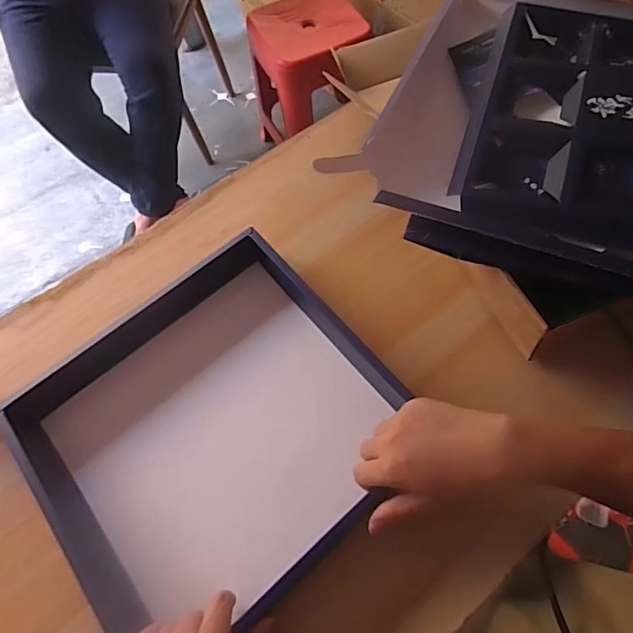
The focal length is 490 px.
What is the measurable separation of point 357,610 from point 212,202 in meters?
0.544

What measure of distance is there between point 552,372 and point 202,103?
6.437 feet

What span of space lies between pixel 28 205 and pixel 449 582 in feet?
6.794

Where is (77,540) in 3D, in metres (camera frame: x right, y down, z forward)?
(-0.228, 0.216, 0.526)

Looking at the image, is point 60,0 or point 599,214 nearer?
point 599,214

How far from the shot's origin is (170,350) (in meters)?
0.641

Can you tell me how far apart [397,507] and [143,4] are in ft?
4.810

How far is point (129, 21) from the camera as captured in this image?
4.468 ft

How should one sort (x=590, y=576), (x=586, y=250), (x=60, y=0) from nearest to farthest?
(x=590, y=576)
(x=586, y=250)
(x=60, y=0)

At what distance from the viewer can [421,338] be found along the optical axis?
59.8 centimetres

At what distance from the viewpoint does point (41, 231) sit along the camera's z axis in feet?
6.364

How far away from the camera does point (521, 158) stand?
52.0cm

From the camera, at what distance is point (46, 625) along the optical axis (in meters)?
0.541

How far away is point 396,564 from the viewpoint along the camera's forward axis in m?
0.480

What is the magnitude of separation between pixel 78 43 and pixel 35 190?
74.9 cm

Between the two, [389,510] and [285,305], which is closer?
[389,510]

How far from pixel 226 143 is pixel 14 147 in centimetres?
88.4

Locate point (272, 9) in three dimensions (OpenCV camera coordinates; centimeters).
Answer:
(-12.8, -96.6, 151.2)

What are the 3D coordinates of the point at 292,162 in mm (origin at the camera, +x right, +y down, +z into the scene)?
(-31, -233, 733)

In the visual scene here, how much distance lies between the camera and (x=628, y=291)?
0.452 meters

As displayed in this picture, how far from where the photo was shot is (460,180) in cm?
51.9

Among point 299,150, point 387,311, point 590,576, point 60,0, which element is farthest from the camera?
point 60,0

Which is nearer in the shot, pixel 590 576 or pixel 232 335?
pixel 590 576
